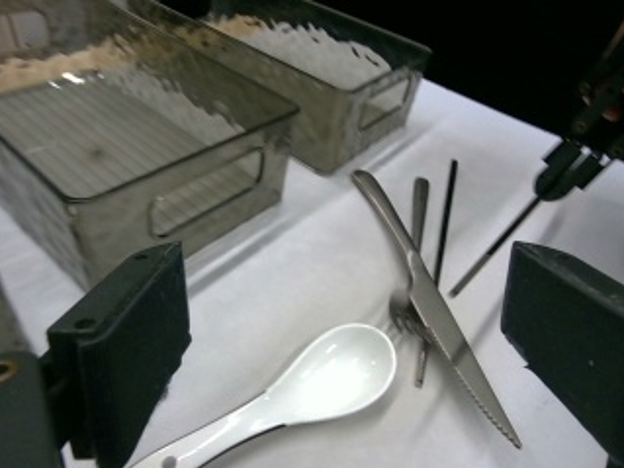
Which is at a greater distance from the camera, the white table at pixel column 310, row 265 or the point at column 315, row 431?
The white table at pixel column 310, row 265.
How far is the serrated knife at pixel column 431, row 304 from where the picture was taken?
About 253 millimetres.
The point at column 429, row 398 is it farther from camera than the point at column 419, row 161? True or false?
False.
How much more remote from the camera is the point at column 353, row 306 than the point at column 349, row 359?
About 40 millimetres.
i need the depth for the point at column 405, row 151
About 406 millimetres.
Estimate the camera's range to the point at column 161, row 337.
About 84 millimetres.
